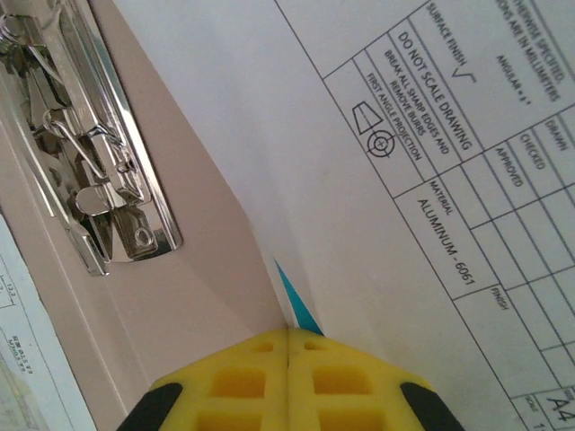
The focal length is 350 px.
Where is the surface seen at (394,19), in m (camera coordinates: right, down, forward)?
(0.019, -0.036, 0.064)

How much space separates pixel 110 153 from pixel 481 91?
3.64 inches

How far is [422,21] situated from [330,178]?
3.4 centimetres

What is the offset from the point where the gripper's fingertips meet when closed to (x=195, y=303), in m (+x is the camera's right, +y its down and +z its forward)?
(-0.029, -0.008, 0.010)

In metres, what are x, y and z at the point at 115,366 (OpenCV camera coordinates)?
(-0.064, 0.056, 0.127)

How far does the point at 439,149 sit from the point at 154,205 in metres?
0.075

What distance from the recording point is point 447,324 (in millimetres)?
76

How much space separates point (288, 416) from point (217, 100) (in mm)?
67

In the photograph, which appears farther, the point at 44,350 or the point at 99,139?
the point at 44,350

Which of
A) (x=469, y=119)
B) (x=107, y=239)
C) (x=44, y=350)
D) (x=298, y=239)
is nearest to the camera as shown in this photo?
(x=469, y=119)

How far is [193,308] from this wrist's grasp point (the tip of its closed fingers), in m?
0.032

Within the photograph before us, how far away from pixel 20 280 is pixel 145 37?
110mm

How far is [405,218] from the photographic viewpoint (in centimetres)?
7.4

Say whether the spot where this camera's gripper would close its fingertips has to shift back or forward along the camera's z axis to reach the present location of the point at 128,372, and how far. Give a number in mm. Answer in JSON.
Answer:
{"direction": "forward", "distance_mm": 32}

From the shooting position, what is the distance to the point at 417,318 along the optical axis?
0.258ft

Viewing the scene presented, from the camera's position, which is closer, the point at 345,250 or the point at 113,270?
the point at 345,250

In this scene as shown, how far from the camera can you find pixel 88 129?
9.9cm

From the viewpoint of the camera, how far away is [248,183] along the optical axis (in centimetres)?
8.6

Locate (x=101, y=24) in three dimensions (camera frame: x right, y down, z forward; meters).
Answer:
(-0.049, -0.048, 0.089)

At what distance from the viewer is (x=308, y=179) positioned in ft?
0.260

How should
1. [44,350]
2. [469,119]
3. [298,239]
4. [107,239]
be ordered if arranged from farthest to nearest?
[44,350] > [107,239] > [298,239] > [469,119]

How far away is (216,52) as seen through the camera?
79 mm

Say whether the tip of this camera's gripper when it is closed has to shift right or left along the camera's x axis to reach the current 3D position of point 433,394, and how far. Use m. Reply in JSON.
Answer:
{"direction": "right", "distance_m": 0.024}

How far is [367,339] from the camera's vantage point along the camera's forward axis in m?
0.085

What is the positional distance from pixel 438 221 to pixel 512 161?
0.67 inches

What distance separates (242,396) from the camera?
72 millimetres

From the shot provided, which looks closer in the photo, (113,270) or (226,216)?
(226,216)
